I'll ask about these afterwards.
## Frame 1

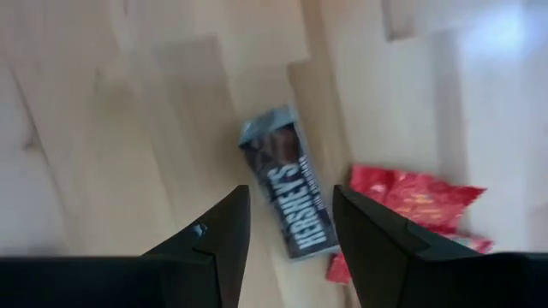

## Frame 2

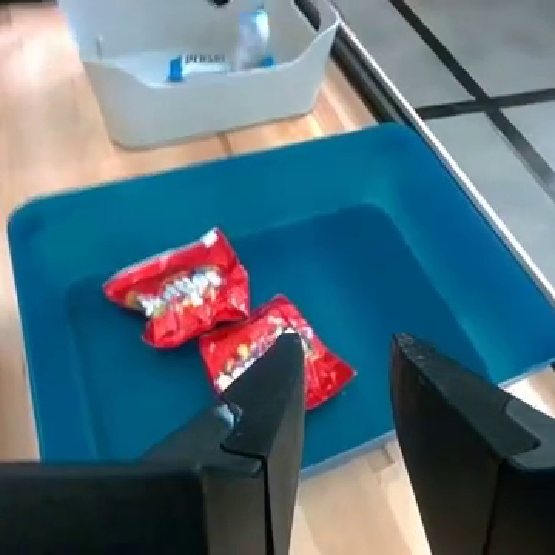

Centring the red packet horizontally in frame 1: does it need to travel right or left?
left
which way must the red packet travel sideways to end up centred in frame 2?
right
